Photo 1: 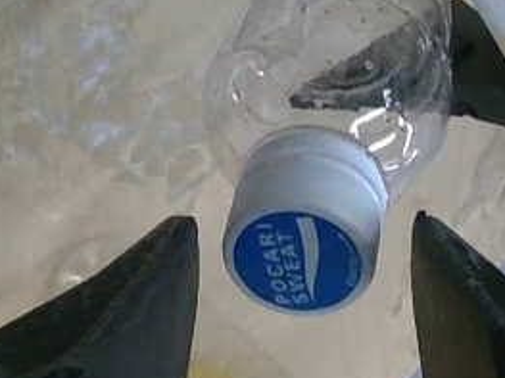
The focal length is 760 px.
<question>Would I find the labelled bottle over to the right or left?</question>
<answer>right</answer>
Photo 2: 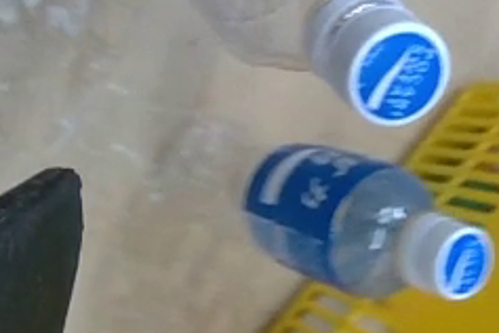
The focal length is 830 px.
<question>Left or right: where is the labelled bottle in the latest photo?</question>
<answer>right</answer>
